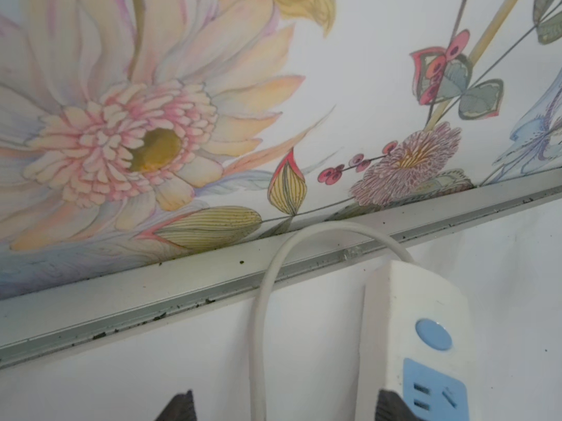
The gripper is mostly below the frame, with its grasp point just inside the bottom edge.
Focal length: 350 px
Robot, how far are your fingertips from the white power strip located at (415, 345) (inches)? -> The separation between the fingertips and the white power strip located at (415, 345) measures 3 in.
